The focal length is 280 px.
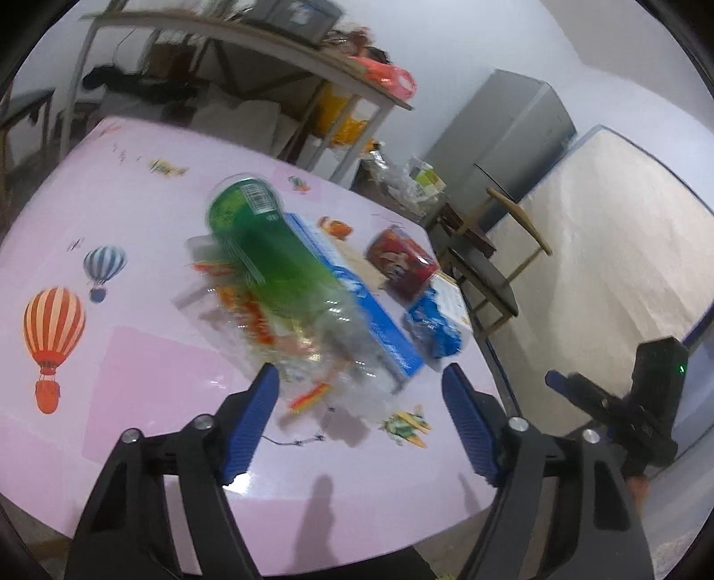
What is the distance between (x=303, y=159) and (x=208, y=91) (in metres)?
0.722

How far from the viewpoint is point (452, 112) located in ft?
5.779

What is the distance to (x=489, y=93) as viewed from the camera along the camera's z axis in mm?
1484

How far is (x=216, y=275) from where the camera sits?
8.02 inches

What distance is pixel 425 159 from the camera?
203.5 centimetres

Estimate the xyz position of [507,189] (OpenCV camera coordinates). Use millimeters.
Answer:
(1109, -811, 1691)

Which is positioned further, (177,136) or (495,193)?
(495,193)

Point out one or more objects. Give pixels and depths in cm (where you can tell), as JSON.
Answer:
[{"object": "crumpled blue wrapper", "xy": [430, 325], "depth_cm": 32.3}, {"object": "red can", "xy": [402, 263], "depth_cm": 35.7}, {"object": "mattress", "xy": [625, 249]}, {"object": "wooden chair", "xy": [486, 263]}, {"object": "pink table", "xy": [134, 384], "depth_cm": 12.9}, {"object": "blue box", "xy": [370, 312]}]

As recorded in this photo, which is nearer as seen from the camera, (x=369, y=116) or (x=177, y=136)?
(x=177, y=136)

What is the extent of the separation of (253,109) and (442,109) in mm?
1536

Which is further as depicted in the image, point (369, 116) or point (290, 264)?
point (369, 116)

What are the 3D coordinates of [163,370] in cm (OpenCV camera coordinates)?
(-13.3, 4.9, 15.0)

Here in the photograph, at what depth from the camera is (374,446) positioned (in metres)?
0.202

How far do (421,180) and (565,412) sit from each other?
178.9 cm

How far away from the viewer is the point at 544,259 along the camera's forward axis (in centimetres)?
141.6

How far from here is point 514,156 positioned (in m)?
1.486

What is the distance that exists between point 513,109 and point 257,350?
6.773ft

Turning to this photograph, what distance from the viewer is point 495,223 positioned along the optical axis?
1796 millimetres
